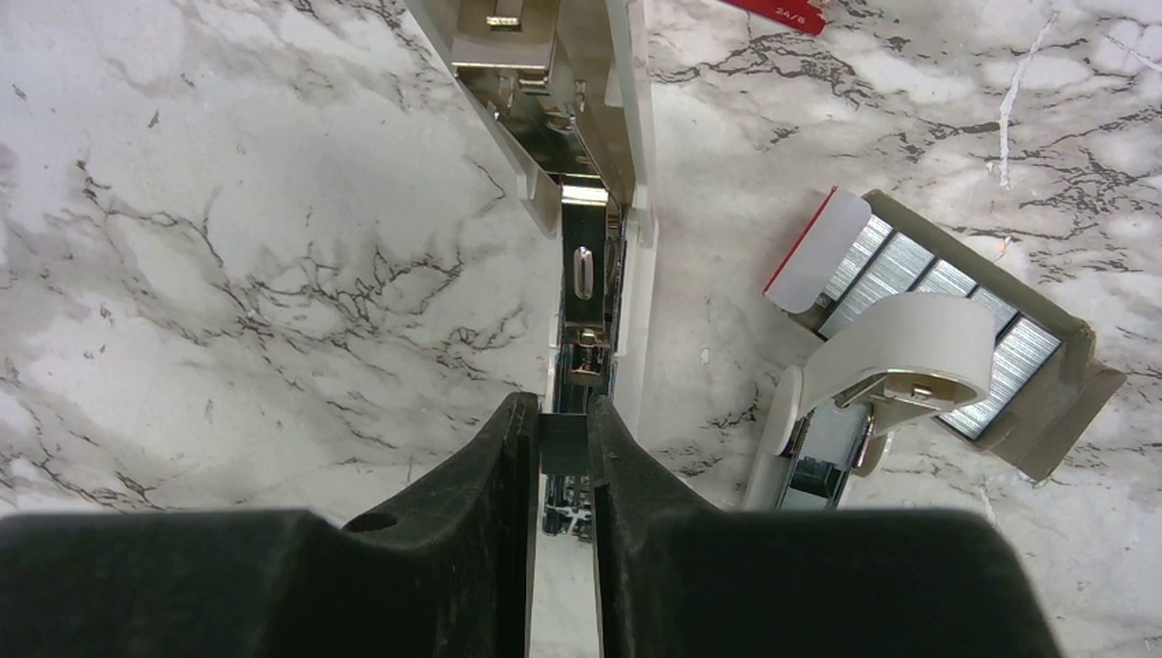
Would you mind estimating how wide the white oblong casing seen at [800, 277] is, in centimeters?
About 1.3 centimeters, judging by the image.

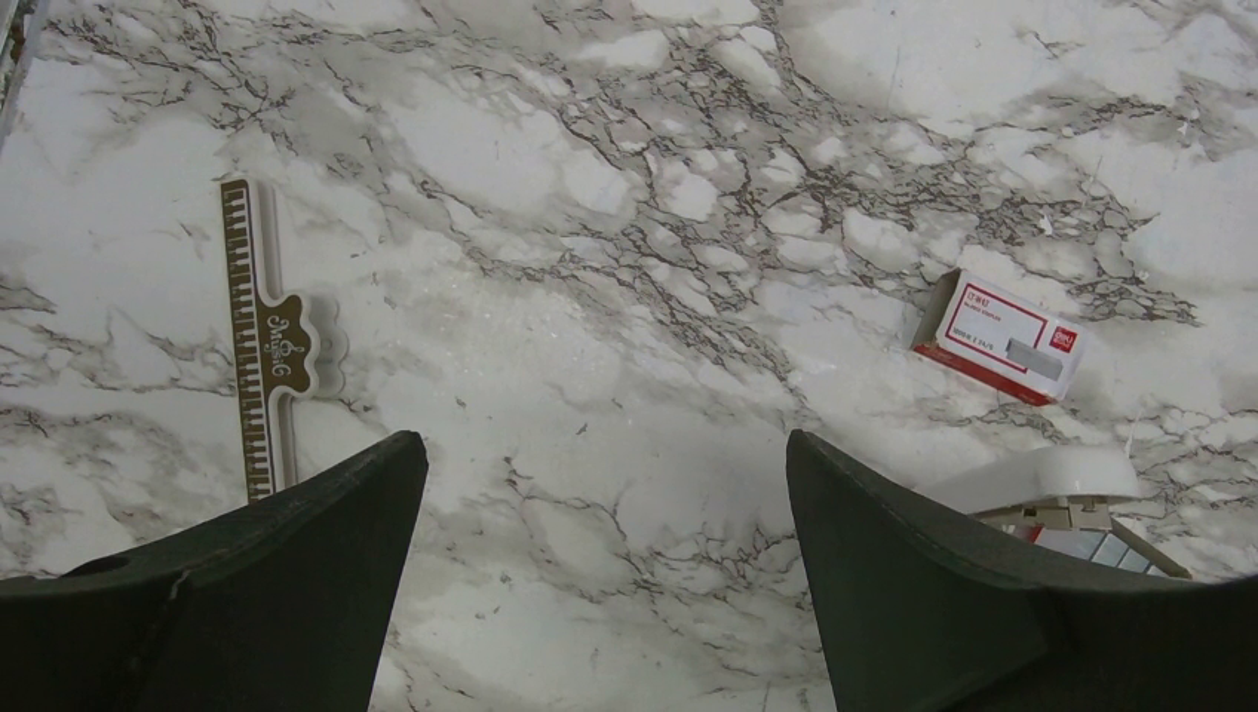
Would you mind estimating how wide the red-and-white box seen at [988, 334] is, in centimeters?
About 4.0 centimeters, judging by the image.

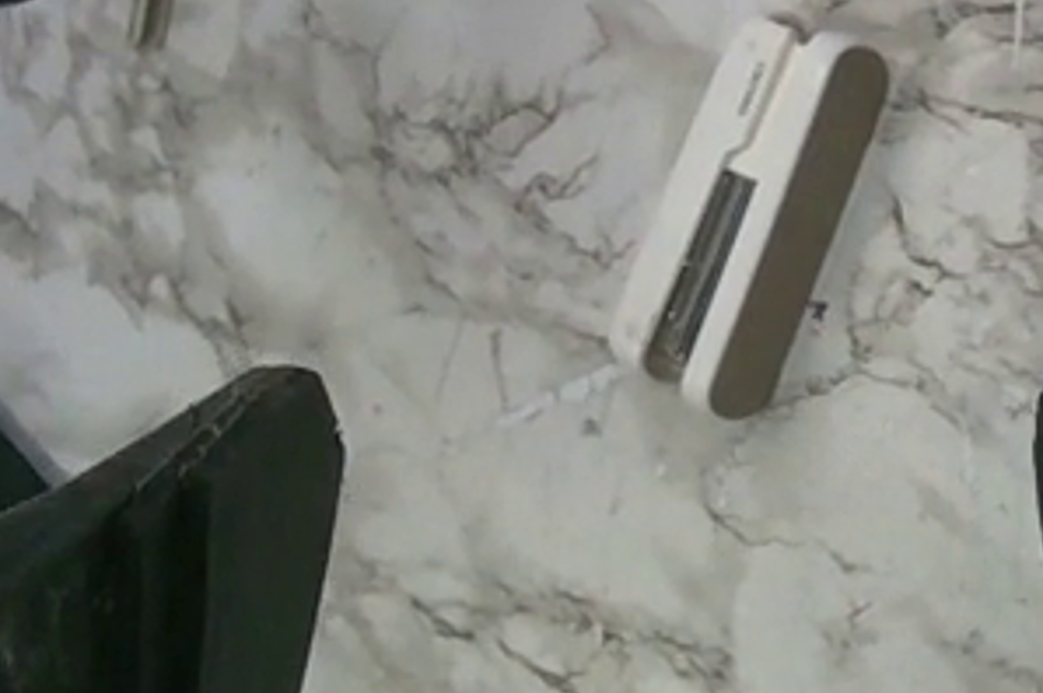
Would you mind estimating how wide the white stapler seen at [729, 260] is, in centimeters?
About 4.4 centimeters, judging by the image.

